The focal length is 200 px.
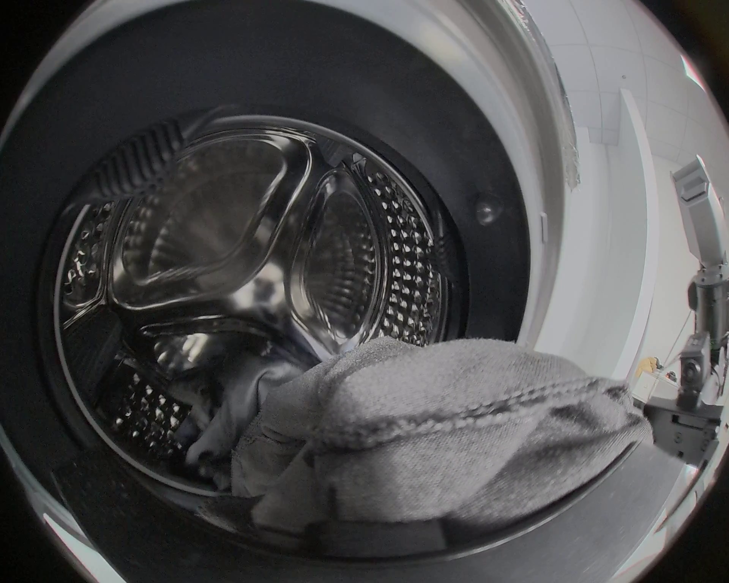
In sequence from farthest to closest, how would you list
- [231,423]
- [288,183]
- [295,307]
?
[295,307], [288,183], [231,423]

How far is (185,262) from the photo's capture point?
0.694 ft

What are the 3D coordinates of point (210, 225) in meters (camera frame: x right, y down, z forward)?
(-0.212, -0.091, 0.221)

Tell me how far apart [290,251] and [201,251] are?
0.13 meters

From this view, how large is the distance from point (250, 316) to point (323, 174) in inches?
10.15

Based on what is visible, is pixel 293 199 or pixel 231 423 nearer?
pixel 231 423

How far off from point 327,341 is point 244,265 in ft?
0.66

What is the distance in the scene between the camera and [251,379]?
0.590ft

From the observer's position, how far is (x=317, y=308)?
0.35m

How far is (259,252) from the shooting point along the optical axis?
0.26m

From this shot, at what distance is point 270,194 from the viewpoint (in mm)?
256

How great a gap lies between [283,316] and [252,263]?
0.10 m

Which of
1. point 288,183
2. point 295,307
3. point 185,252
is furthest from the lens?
point 295,307

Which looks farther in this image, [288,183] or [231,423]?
[288,183]

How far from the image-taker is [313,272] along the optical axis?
326 mm

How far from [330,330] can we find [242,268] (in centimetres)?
19.3

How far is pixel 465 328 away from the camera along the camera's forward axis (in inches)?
6.69

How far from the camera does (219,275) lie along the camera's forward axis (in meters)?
0.24

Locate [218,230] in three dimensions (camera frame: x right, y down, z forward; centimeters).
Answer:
(-20.1, -8.5, 22.8)

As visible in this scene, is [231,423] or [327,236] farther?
[327,236]

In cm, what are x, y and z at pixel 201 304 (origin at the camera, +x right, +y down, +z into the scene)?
(-23.6, 1.9, 23.4)

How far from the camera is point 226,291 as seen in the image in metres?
0.25

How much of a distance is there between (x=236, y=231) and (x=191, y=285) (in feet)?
0.33
